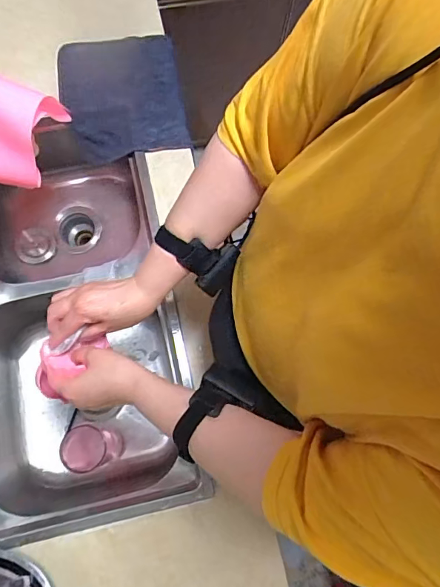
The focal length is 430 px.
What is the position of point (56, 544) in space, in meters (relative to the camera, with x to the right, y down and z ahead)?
(-0.249, 0.382, 0.648)

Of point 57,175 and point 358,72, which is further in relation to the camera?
point 57,175

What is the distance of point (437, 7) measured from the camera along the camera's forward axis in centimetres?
24.0

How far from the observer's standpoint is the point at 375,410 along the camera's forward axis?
0.282 metres

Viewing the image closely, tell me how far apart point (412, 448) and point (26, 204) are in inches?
34.94

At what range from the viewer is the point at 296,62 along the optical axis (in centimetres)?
34.3

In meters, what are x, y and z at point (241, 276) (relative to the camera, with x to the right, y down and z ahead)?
(0.026, -0.020, 0.511)

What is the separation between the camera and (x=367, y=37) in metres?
0.272

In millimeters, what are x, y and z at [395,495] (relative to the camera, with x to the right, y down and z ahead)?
(111, 127, 268)

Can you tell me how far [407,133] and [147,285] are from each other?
33.2 centimetres

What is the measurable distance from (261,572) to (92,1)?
3.553ft

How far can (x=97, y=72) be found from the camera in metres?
0.829

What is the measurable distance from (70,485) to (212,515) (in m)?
0.304

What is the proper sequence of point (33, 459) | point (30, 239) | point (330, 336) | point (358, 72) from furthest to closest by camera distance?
point (30, 239) > point (33, 459) > point (330, 336) > point (358, 72)

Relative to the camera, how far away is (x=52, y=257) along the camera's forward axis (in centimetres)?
92.7

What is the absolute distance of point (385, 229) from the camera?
0.938ft

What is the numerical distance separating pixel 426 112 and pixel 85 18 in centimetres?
86.5

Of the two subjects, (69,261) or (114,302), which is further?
(69,261)

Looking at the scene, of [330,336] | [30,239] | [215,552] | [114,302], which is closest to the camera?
[330,336]

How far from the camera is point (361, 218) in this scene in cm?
30.4

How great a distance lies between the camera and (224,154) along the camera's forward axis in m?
0.452

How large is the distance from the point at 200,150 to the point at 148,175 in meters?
0.830

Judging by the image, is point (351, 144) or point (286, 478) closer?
point (351, 144)
